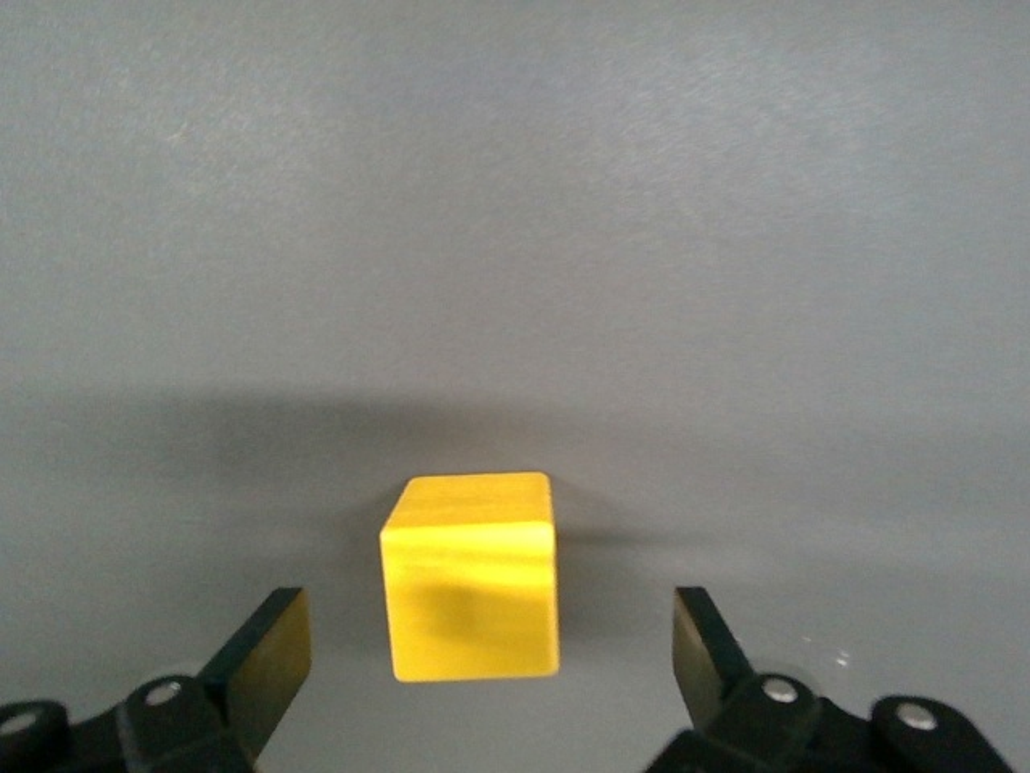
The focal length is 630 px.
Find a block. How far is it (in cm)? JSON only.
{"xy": [467, 540], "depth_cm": 17.5}
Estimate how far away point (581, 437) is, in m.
0.224
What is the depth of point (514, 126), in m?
0.206
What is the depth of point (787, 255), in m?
0.215
